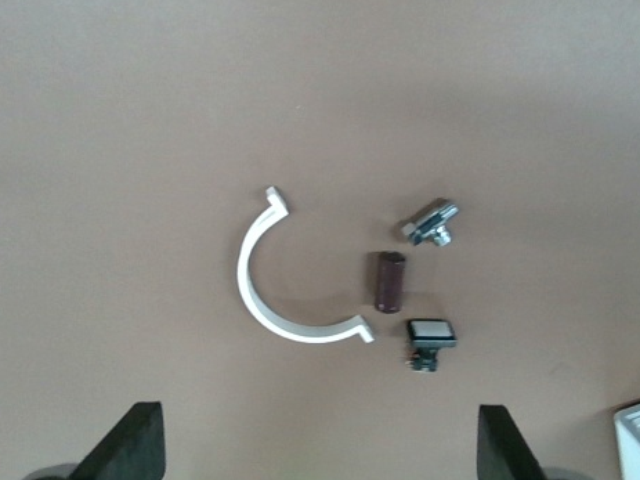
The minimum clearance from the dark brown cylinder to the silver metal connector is 1.7 cm.
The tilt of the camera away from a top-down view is 21°.
